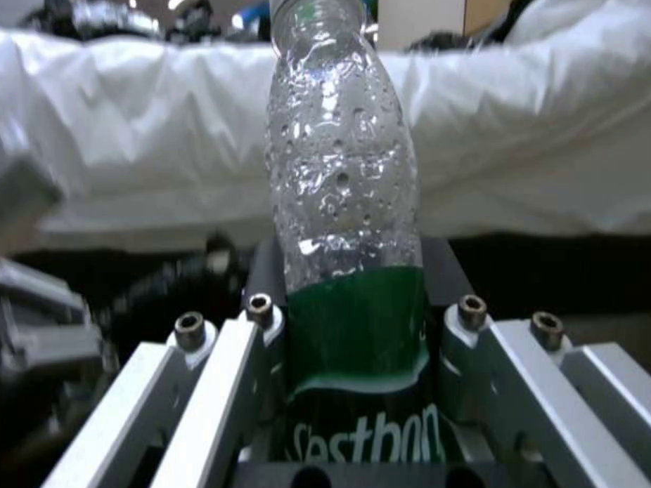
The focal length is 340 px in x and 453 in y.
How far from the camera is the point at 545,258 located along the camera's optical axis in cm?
60.6

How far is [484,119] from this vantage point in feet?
1.61

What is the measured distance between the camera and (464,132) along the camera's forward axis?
49.5 centimetres

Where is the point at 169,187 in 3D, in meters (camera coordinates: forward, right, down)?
(0.463, -0.215, -0.058)

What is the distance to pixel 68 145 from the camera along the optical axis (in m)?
0.45

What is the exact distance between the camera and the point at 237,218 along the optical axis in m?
0.50

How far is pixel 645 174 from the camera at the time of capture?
1.856ft

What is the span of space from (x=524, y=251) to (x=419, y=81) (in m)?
0.30

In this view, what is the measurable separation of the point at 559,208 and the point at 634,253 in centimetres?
19.2

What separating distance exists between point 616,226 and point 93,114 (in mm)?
835

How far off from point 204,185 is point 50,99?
0.22 metres

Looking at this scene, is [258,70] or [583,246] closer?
[258,70]

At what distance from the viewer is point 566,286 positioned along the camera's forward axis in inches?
24.51

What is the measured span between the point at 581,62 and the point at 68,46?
730 millimetres

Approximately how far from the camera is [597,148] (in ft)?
1.81

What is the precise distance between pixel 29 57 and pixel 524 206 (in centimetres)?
74.7

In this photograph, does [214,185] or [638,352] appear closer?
[214,185]

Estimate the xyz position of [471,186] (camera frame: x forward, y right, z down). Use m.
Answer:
(0.534, 0.227, -0.067)

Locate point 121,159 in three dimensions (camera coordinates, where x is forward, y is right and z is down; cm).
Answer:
(45.5, -27.7, -8.6)

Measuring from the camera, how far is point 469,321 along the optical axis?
0.10 meters

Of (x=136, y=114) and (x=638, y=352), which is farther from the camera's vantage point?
(x=638, y=352)
